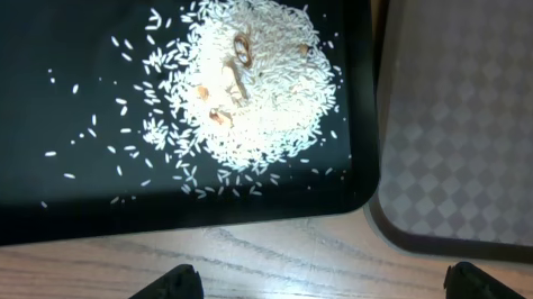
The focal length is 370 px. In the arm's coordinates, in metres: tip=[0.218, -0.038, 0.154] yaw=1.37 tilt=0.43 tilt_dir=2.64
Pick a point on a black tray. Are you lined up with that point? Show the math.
Black tray: at (39, 18)
Going straight down, the gripper lands at: (287, 190)
Error right in the picture: about -0.162 m
Error up in the picture: about 0.115 m
Picture right, in the arm's axes = (cos(yaw), sin(yaw)) = (cos(1.37), sin(1.37)) = (0.199, 0.980)
Picture up, in the arm's axes = (-sin(yaw), cos(yaw)) = (-0.980, 0.199)
Move = error right * picture right + error up * picture up = -0.162 * (0.199, 0.980) + 0.115 * (-0.980, 0.199) = (-0.145, -0.136) m
Goal = tip + move = (0.218, -0.038) + (-0.145, -0.136) = (0.073, -0.174) m
Length of the move = sqrt((-0.145)^2 + (-0.136)^2) = 0.199 m
Lined up (within 0.02 m)? 0.199 >= 0.02, so no
